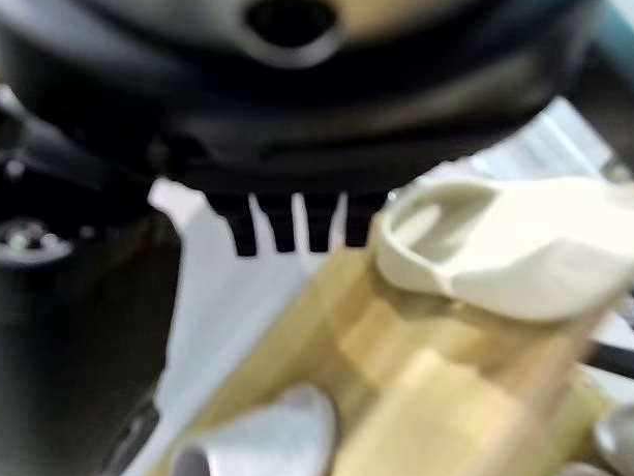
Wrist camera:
How far would I have to move to get from the spot at <66, 370> to the spot at <562, 249> in a straight line? In cm, please. Answer: roughly 21.2 cm
For this image, determine the depth of the spot at <117, 430>. In cm, please. Answer: The depth is 8.3 cm.
Estimate the distance between the camera and the spot at <305, 327>. In cm, please. Answer: Its depth is about 35.3 cm.
Depth to the spot at <516, 326>, please. In cm, please. Answer: 19.0 cm, roughly.
What depth does the camera see the spot at <66, 370> at? In cm, please. Answer: About 6.5 cm.
